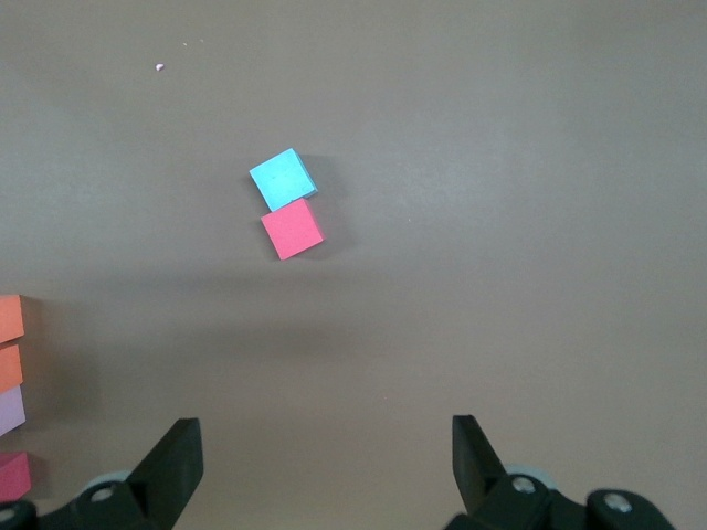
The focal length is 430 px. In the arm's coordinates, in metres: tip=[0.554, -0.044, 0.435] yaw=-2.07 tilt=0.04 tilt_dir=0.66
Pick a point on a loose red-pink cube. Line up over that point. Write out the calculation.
Loose red-pink cube: at (292, 229)
Going straight down, the gripper lands at: (356, 277)
Gap right in the picture ≈ -0.078 m
Gap up in the picture ≈ 0.069 m
Picture right, in the arm's axes = (cos(yaw), sin(yaw)) = (cos(-2.07), sin(-2.07)) = (-0.479, -0.878)
Picture up, in the arm's axes = (-sin(yaw), cos(yaw)) = (0.878, -0.479)
Move = gap right × picture right + gap up × picture up = -0.078 × (-0.479, -0.878) + 0.069 × (0.878, -0.479) = (0.098, 0.035) m
Goal = tip + move = (0.554, -0.044) + (0.098, 0.035) = (0.652, -0.009) m
Distance to move = √(0.098² + 0.035²) = 0.104 m
Lined up to begin with (within 0.02 m)? 0.104 ≥ 0.02, so no
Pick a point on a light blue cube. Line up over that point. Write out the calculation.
Light blue cube: at (282, 179)
Going straight down, the gripper lands at: (356, 277)
Gap right in the picture ≈ -0.088 m
Gap up in the picture ≈ 0.131 m
Picture right, in the arm's axes = (cos(yaw), sin(yaw)) = (cos(-2.07), sin(-2.07)) = (-0.479, -0.878)
Picture up, in the arm's axes = (-sin(yaw), cos(yaw)) = (0.878, -0.479)
Move = gap right × picture right + gap up × picture up = -0.088 × (-0.479, -0.878) + 0.131 × (0.878, -0.479) = (0.157, 0.015) m
Goal = tip + move = (0.554, -0.044) + (0.157, 0.015) = (0.711, -0.029) m
Distance to move = √(0.157² + 0.015²) = 0.158 m
Lined up to begin with (within 0.02 m)? 0.158 ≥ 0.02, so no
